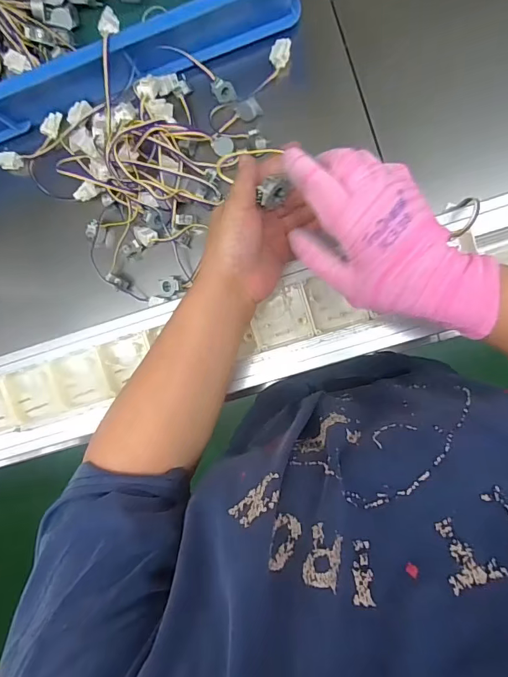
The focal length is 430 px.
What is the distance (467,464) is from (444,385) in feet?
0.32

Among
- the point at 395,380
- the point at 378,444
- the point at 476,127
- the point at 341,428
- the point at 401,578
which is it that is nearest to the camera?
the point at 401,578

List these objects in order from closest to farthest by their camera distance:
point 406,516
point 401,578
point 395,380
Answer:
1. point 401,578
2. point 406,516
3. point 395,380

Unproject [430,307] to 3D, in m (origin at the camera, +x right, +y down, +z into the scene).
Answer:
(0.119, -0.021, 0.290)

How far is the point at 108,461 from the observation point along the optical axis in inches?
12.37

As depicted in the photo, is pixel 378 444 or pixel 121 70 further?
pixel 121 70

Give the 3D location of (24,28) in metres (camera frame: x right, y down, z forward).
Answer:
(-0.259, -0.349, 0.484)

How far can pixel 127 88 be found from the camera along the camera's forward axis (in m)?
0.49

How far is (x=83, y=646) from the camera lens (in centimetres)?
20.2

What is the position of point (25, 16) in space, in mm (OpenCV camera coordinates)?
(-258, -364, 486)

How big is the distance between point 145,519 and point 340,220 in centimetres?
22.4

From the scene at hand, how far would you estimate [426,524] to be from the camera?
224mm

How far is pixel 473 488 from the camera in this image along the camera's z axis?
0.22 m

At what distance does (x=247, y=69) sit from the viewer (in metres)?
0.53

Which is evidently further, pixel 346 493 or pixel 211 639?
pixel 346 493

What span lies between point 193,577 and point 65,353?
0.27m

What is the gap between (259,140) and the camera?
1.673 feet

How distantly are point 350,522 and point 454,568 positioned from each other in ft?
0.17

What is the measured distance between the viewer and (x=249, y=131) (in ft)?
1.69

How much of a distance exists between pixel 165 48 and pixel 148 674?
1.904 feet

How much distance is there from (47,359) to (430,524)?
352 mm

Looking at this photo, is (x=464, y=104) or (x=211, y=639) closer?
(x=211, y=639)

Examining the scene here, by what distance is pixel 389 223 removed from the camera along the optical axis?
270 millimetres
